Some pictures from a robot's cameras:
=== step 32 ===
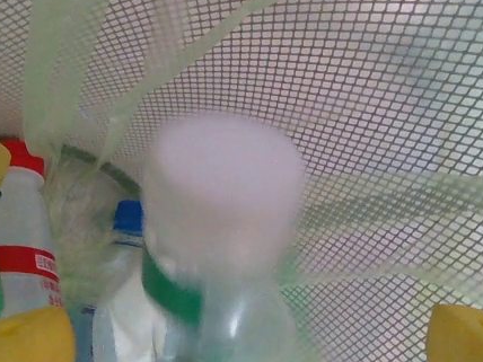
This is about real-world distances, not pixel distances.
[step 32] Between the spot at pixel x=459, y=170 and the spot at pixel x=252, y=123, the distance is 0.074 meters.
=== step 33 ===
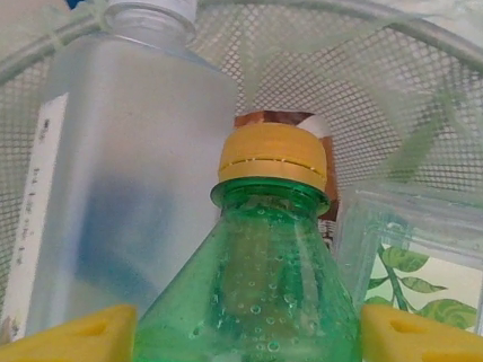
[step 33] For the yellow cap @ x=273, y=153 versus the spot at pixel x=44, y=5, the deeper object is the spot at pixel x=44, y=5.
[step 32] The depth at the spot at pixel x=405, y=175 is 0.147 meters.
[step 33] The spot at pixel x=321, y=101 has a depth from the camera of 0.202 meters.
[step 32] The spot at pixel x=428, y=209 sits 0.149 meters from the camera.
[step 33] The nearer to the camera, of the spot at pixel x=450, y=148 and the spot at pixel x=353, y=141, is the spot at pixel x=450, y=148.
